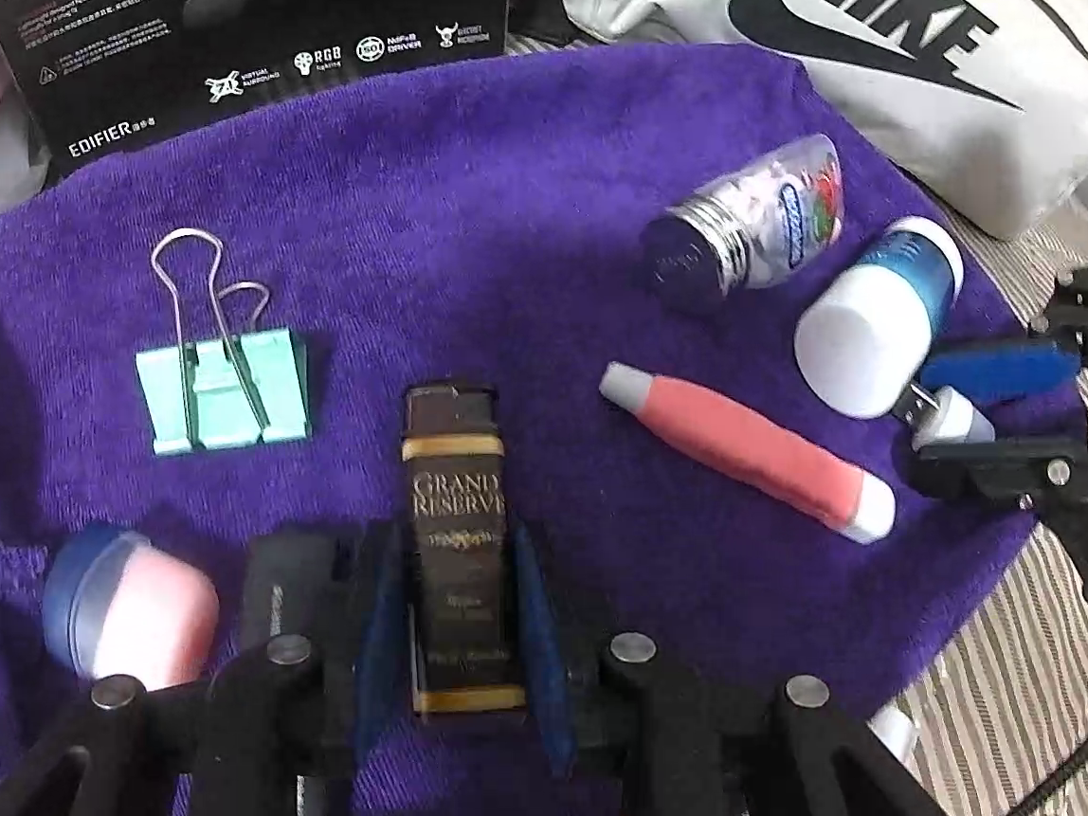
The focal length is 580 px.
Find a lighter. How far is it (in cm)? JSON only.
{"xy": [462, 547], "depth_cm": 11.8}
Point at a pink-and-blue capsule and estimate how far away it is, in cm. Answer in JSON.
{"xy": [130, 618], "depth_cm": 10.0}
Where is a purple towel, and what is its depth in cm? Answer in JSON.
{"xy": [467, 206], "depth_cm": 18.0}
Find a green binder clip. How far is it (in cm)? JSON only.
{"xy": [226, 389], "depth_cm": 13.3}
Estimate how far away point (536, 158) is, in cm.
19.0
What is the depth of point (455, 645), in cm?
10.9
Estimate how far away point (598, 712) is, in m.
0.070
